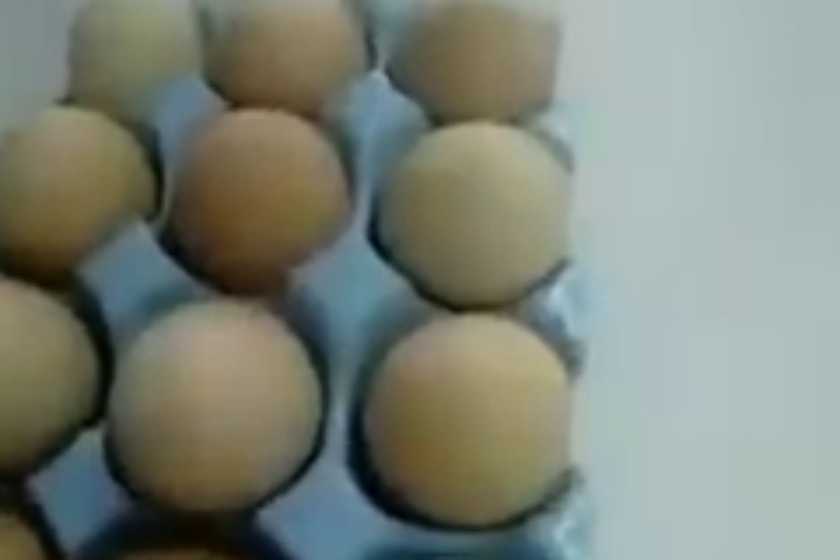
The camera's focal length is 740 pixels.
Operator: The pale beige egg seen at (260,187): how wide? No need to be exact.
Robot: ~4 cm
Operator: the depth at the pale beige egg seen at (260,187)? No need to be exact.
Robot: ~14 cm
